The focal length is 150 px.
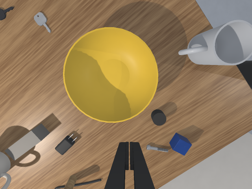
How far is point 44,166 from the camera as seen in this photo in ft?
1.35

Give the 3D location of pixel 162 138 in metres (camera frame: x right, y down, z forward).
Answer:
(0.096, 0.117, 0.389)

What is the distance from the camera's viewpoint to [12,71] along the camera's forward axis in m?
0.36

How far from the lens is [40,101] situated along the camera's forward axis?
0.37m

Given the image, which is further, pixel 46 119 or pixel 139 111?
pixel 46 119

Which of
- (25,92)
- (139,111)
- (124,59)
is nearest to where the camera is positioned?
(139,111)

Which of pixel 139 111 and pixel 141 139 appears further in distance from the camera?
pixel 141 139

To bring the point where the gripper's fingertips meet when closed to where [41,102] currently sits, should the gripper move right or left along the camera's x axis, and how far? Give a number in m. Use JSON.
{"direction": "left", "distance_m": 0.216}

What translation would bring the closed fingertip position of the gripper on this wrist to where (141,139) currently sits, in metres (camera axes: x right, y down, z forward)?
(0.040, 0.086, 0.290)

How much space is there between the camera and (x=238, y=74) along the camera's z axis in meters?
0.35

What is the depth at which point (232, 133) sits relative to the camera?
1.256 feet

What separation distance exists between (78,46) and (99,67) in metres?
0.07

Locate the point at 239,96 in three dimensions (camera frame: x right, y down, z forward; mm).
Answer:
(281, 5, 362)

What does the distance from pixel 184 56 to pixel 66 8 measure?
28.8 centimetres

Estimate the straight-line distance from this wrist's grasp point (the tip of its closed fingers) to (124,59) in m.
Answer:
0.27

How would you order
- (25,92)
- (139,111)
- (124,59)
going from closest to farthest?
1. (139,111)
2. (124,59)
3. (25,92)

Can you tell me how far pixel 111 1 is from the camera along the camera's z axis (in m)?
0.32

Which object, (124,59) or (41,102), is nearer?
(124,59)

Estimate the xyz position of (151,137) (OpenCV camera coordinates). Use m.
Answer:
(0.066, 0.113, 0.389)

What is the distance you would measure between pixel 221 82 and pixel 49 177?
0.53 m

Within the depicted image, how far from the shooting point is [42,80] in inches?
14.22

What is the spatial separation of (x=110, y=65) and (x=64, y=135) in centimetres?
22.5

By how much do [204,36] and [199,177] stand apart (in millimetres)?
540

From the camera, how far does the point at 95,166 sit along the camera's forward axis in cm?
41.0

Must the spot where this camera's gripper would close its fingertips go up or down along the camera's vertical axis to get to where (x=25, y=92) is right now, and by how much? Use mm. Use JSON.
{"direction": "up", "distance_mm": 39}

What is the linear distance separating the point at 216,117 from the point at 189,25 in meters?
0.24

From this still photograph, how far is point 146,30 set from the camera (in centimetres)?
33.3
